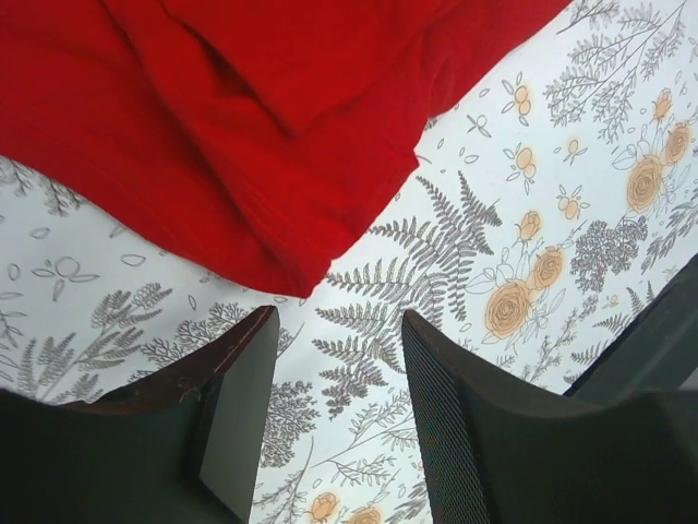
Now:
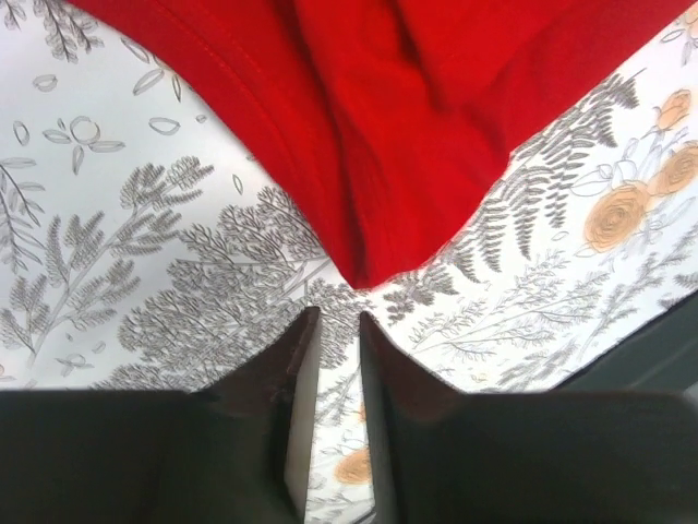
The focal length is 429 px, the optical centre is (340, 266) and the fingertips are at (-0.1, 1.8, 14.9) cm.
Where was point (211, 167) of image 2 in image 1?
[170, 290]
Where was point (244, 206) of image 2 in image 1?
[198, 321]
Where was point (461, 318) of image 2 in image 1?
[395, 407]
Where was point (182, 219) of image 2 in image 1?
[144, 334]
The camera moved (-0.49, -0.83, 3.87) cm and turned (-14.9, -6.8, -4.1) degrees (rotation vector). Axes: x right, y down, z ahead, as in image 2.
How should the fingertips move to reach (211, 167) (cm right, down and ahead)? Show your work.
In image 1: (170, 290)
Lens distortion: small
With the camera's turn undone = (170, 290) rotated by (14.9, 6.8, 4.1) degrees = (226, 168)
Shift in x = 226 - 211 = 15 px
Pixels from centre = 226 - 340 = -114 px
Depth = (focal length × move right - pixels from centre × move ahead) / shift = (429 × (-0.49) - (-114) × 3.87) / 15 = (-210.21 - (-441.18)) / 15 = 230.97 / 15 = 15.4 cm
Right of the camera = (x - centre x) × depth / focal length = (211 - 340) × 15.4 / 429 = -4.6 cm
Down from the camera = (y - centre y) × depth / focal length = (167 - 266) × 15.4 / 429 = -3.6 cm
From the fingertips = (right, down, depth) - fingertips = (-4.6, -3.6, 15.4) - (-0.1, 1.8, 14.9) = (-4.5, -5.4, 0.5) cm
If I closed now, would that point be between the fingertips? no
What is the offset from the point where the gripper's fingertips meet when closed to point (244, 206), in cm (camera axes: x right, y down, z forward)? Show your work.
In image 1: (198, 321)
Lens distortion: small
With the camera's turn undone = (198, 321) rotated by (14.9, 6.8, 4.1) degrees = (253, 201)
Shift in x = 253 - 244 = 9 px, too small to triangulate
Depth ≈ 16.6 cm
Right of the camera = (x - centre x) × depth / focal length = (244 - 340) × 16.6 / 429 = -3.7 cm
Down from the camera = (y - centre y) × depth / focal length = (206 - 266) × 16.6 / 429 = -2.3 cm
From the fingertips = (right, down, depth) - fingertips = (-3.7, -2.3, 16.6) - (-0.1, 1.8, 14.9) = (-3.6, -4.1, 1.7) cm
If I closed now, would that point be between the fingertips? no
